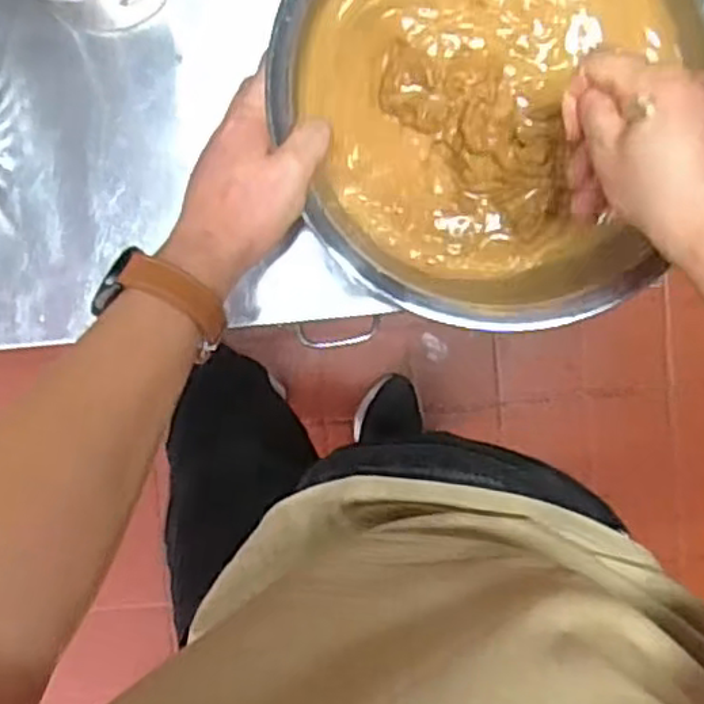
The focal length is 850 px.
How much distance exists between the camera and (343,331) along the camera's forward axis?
104.8cm

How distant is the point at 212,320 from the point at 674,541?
4.299 ft

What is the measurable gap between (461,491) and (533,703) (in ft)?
0.796

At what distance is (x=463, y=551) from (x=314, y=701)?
0.539 feet

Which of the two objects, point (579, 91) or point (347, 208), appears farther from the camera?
point (347, 208)

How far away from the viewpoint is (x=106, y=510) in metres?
0.400

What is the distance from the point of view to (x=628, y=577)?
21.06 inches

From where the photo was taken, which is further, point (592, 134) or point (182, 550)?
point (182, 550)

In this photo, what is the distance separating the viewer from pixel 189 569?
68.2cm

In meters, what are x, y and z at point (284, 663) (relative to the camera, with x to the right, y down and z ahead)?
(-0.028, 0.126, 0.342)

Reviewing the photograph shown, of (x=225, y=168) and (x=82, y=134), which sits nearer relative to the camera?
(x=225, y=168)

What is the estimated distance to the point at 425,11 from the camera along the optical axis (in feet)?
1.966

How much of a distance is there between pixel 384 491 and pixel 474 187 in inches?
9.25

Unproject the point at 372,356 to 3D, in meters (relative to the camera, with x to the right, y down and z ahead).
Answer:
(0.034, 0.008, 1.487)

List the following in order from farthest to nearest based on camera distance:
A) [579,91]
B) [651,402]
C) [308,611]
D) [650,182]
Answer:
[651,402] → [579,91] → [650,182] → [308,611]

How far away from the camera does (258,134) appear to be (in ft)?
1.696

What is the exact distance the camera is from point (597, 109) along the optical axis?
49.2 centimetres

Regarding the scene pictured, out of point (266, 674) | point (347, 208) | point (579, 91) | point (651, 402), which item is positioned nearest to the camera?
point (266, 674)

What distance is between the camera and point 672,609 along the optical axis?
52.8 cm

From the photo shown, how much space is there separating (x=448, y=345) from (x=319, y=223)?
931mm

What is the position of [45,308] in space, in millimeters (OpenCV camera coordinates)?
(-243, -34, 667)

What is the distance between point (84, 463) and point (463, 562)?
0.639 ft

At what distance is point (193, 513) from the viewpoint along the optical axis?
2.348 ft
